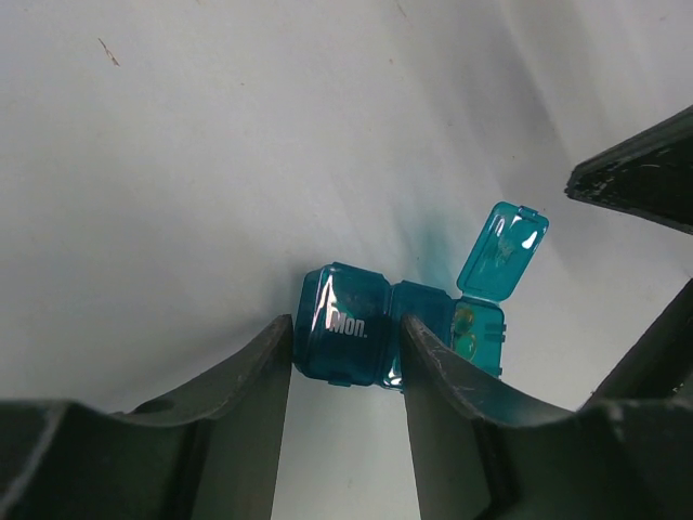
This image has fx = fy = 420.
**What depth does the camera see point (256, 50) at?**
6.6 inches.

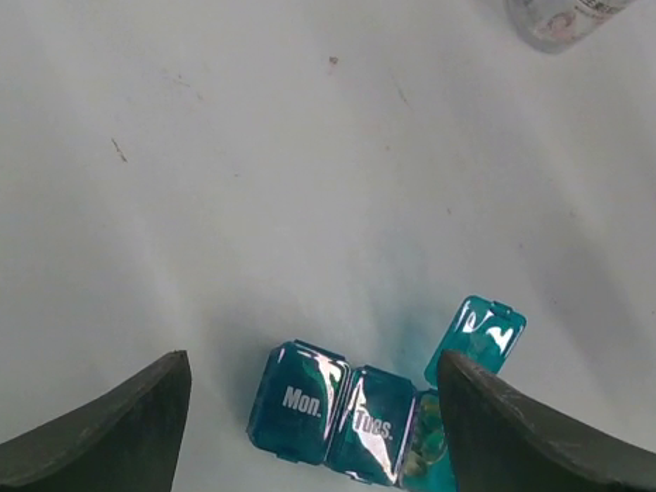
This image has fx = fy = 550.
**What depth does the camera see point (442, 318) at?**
9.6 inches.

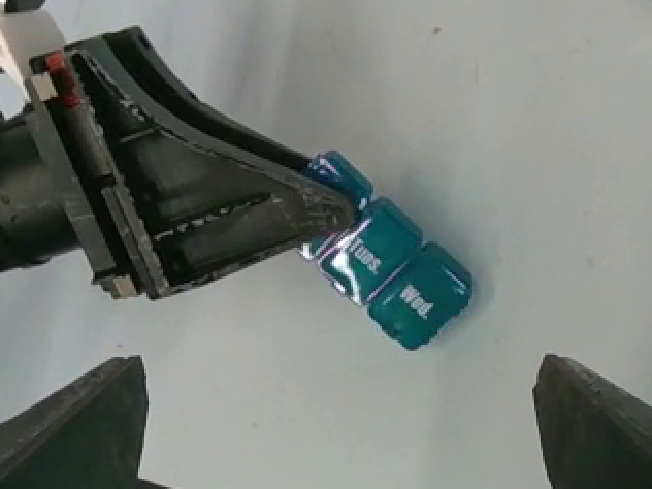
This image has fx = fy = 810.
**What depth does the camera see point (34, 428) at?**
4.2 inches.

